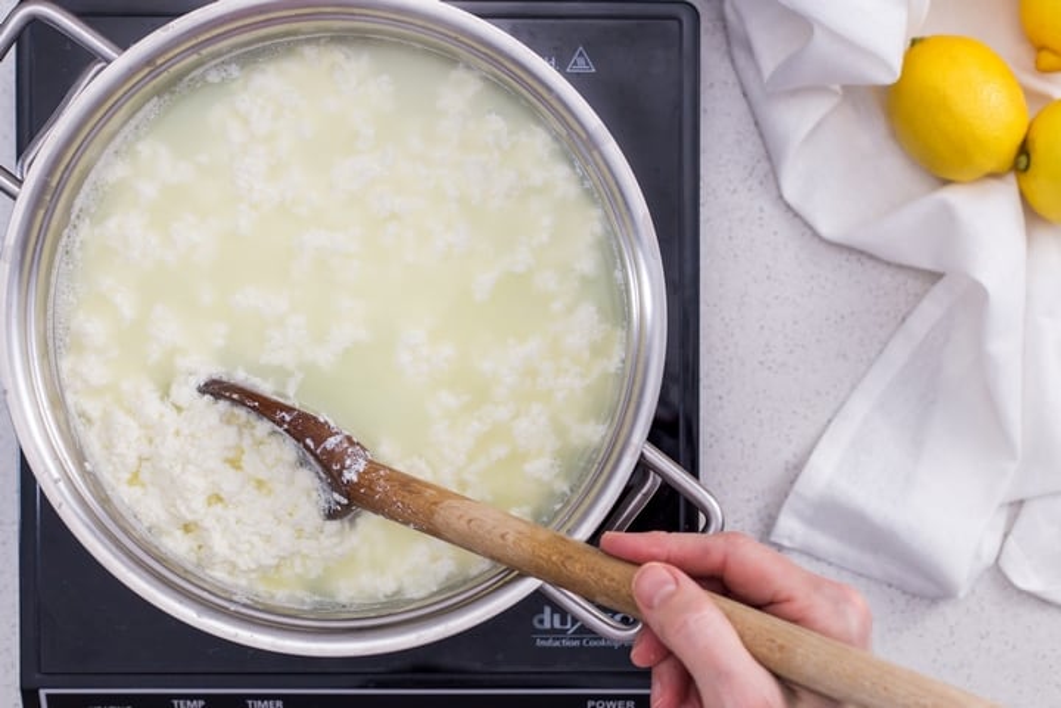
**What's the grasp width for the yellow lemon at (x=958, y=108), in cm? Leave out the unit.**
5.7

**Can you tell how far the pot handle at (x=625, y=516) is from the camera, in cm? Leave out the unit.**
70.0

